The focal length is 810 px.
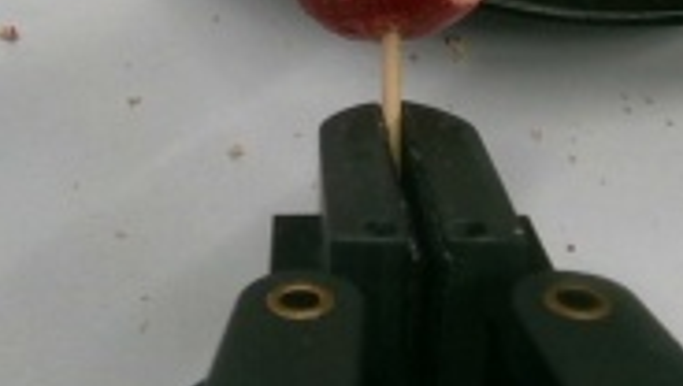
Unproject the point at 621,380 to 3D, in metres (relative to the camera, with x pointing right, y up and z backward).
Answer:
(0.021, -0.014, -0.063)

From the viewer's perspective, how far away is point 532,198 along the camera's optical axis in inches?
6.46

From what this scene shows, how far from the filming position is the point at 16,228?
0.15 metres

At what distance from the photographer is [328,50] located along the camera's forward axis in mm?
177

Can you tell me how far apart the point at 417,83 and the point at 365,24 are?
0.282 feet

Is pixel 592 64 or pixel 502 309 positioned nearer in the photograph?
pixel 502 309

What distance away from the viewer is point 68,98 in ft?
0.53

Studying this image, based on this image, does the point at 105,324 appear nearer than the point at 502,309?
No

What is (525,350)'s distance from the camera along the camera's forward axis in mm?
69

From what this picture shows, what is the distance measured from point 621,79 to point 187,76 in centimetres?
9.7

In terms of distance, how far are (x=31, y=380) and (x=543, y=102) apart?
0.381 feet

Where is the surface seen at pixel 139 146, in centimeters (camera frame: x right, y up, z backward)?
(-4.0, 0.9, -15.8)

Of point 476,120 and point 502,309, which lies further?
point 476,120

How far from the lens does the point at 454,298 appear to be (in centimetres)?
7.8

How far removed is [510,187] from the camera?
0.540 feet

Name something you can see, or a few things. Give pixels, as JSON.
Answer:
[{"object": "thin wooden skewer", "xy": [387, 79]}]

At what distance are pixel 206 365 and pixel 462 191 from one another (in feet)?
0.23

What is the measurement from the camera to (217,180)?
0.16 m
